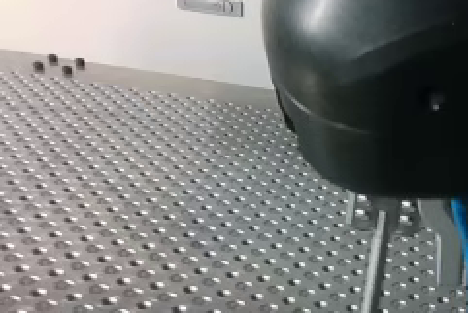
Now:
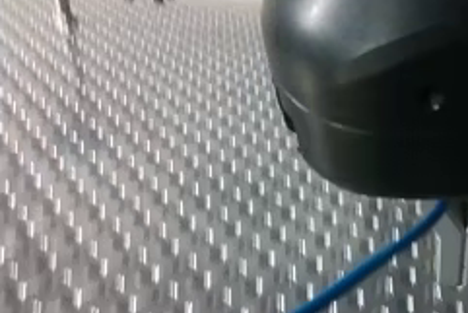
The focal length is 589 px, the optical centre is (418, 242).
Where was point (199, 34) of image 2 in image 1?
[98, 117]
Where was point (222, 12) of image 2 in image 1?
[127, 89]
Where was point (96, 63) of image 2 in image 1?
out of view
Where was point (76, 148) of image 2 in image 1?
out of view
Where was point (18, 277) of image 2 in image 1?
out of view
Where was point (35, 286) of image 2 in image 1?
out of view
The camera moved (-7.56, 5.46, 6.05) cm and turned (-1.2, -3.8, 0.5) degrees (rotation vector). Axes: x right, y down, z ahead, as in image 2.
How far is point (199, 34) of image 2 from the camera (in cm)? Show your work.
Same point in image 1: (98, 117)
Lens distortion: small
With the camera's turn undone = (98, 117) rotated by (1.2, 3.8, -0.5) degrees = (145, 111)
Shift in y = 111 − 34 = 77 px
Pixels from centre = 111 − 242 = -131 px
Depth = (focal length × move down − pixels from centre × move ahead) ÷ shift = (589 × 5.46 − (-131) × 6.05) ÷ 77 = (3215.94 − (-792.55)) ÷ 77 = 4008.49 ÷ 77 = 52.1 cm
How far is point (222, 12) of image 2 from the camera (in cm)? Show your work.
Same point in image 1: (127, 89)
Lens distortion: small
With the camera's turn undone = (127, 89) rotated by (1.2, 3.8, -0.5) degrees = (171, 83)
Shift in y = 83 − 12 = 71 px
Pixels from centre = 83 − 242 = -159 px
Depth = (focal length × move down − pixels from centre × move ahead) ÷ shift = (589 × 5.46 − (-159) × 6.05) ÷ 71 = (3215.94 − (-961.95)) ÷ 71 = 4177.89 ÷ 71 = 58.8 cm
